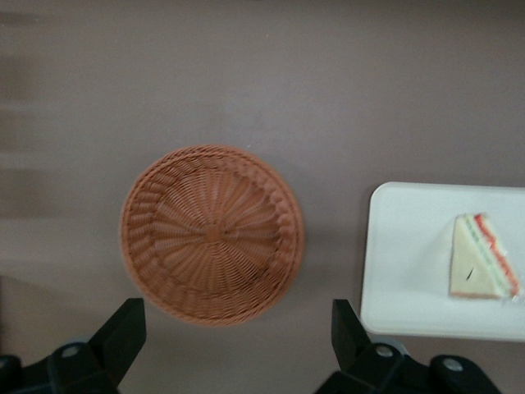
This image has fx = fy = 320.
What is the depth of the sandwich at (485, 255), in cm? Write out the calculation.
Physical size: about 14.1 cm
Edge pixels: (485, 215), (485, 299)
Size in the image = 299 - 215 = 84 px
Depth = focal length * physical size / size in the image = 320 * 14.1 / 84 = 53.7 cm
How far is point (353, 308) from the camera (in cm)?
56.5
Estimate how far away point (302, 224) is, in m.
0.495
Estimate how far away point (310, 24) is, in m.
0.516
